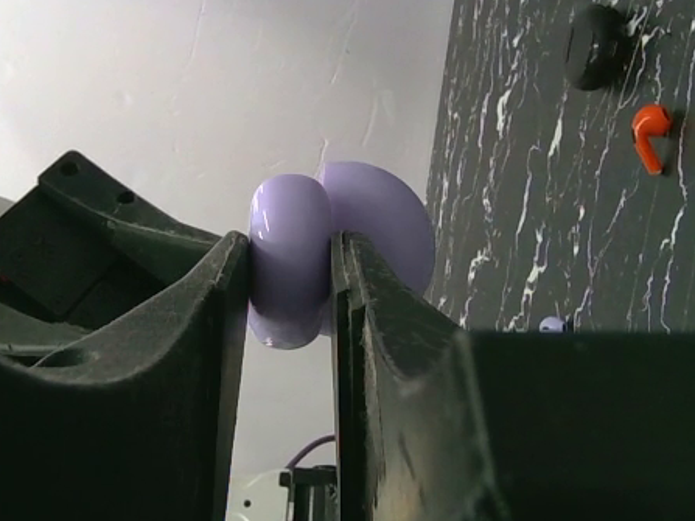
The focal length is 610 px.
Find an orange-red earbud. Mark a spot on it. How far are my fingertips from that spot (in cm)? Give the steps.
Where the fingertips would meet: pixel (292, 241), depth ≈ 14.9 cm
Orange-red earbud: pixel (652, 123), depth ≈ 28.4 cm
Forward = object depth - fingertip depth = 28.4 - 14.9 = 13.5 cm
Right of the fingertips ≈ 16.1 cm
Down from the fingertips ≈ -3.9 cm
Straight-line distance = √(forward² + right² + down²) = √(13.5² + 16.1² + (-3.9)²) = 21.4 cm
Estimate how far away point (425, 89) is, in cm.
81.4
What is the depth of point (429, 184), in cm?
79.4
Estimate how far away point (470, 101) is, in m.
0.641
